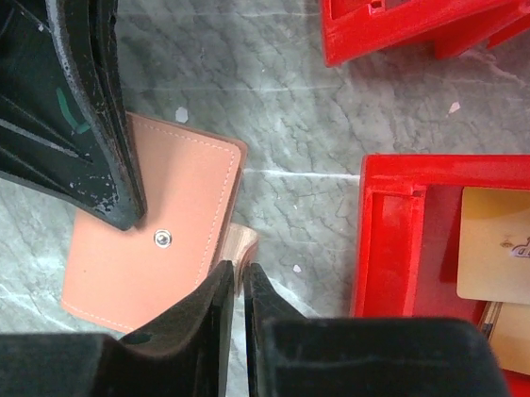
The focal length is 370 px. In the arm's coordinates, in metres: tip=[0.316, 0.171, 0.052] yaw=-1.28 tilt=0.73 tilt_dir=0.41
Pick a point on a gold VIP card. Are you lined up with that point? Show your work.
Gold VIP card: at (503, 261)
Where the gripper would land if lowered straight down: (254, 245)
Gap right in the picture ≈ 0.117 m
Gap up in the picture ≈ -0.005 m
Picture right, in the arm's axes = (cos(yaw), sin(yaw)) = (cos(-1.28), sin(-1.28)) = (0.287, -0.958)
Picture up, in the arm's axes = (-sin(yaw), cos(yaw)) = (0.958, 0.287)
Move = gap right × picture right + gap up × picture up = 0.117 × (0.287, -0.958) + (-0.005) × (0.958, 0.287) = (0.029, -0.114) m
Goal = tip + move = (0.316, 0.171) + (0.029, -0.114) = (0.345, 0.057) m
Distance to move = √(0.029² + (-0.114)²) = 0.118 m
Lined up (within 0.02 m)? 0.118 ≥ 0.02, so no
